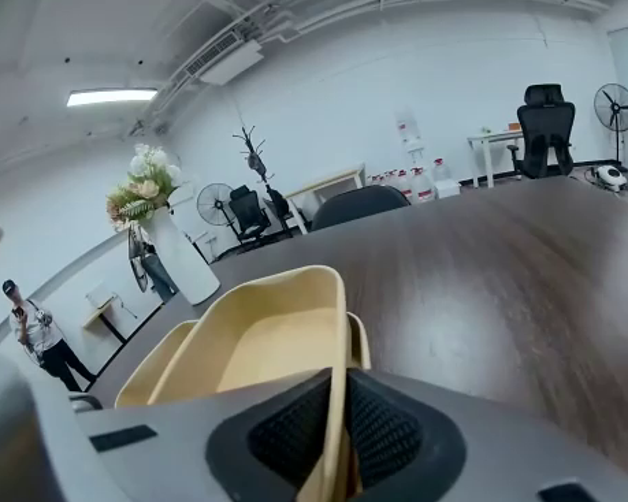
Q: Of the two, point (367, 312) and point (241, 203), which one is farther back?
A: point (241, 203)
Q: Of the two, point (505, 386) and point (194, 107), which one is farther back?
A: point (194, 107)
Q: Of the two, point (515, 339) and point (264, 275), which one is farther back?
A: point (264, 275)
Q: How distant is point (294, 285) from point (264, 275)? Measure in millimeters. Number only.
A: 305
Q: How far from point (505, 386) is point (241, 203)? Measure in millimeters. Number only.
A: 3579
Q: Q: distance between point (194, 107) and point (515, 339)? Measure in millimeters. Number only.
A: 4704
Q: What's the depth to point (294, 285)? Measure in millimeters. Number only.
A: 154
